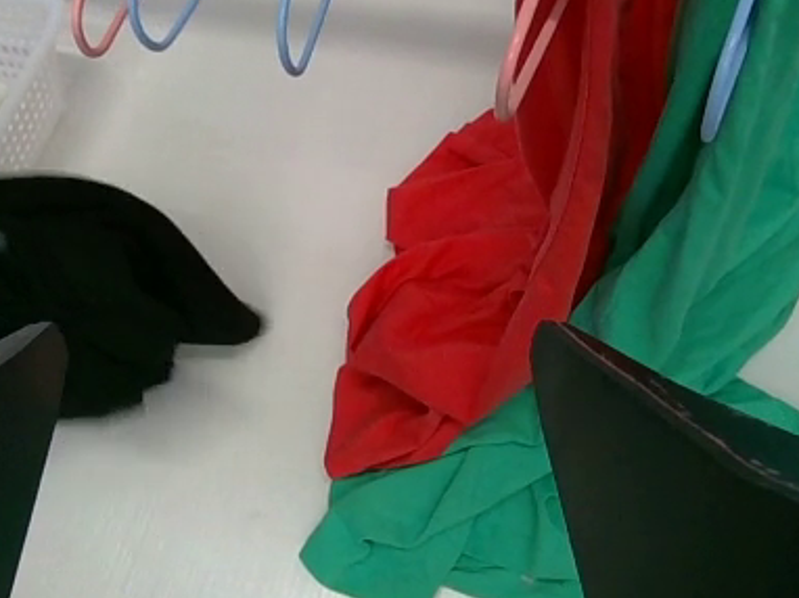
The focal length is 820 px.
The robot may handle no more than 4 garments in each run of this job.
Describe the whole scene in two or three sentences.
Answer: Red and green fabric items lie rumpled on a white surface, with a blurry black cloth item to the left. Pink and blue hangers show along the top, and part of a white basket with holes is in the top left corner. Dark gripper jaws come in from the lower left and right.
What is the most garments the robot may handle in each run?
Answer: 4 garments
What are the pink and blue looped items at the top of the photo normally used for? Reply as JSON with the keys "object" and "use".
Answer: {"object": "clothes hangers", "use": "hanging up clothes"}
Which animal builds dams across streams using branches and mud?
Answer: The beaver
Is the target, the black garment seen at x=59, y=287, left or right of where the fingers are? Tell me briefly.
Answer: The black garment seen at x=59, y=287? left.
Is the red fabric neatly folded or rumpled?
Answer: The red fabric is rumpled.
